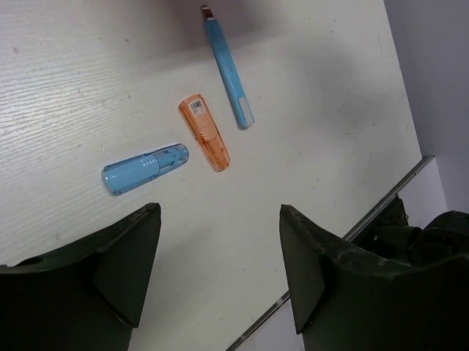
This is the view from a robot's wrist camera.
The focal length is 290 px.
Q: Looking at this picture, how long is the light-blue cylinder? In millimetres, please. Number only.
A: 87
Q: Would a ruler show the light-blue cylinder as wider than 10 millimeters? True or false?
A: true
